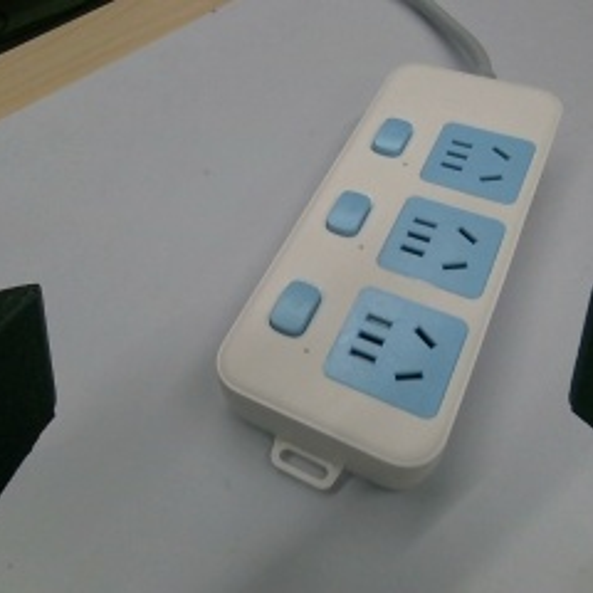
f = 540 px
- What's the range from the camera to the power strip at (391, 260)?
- roughly 7.0 in
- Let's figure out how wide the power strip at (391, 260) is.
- roughly 2.8 in
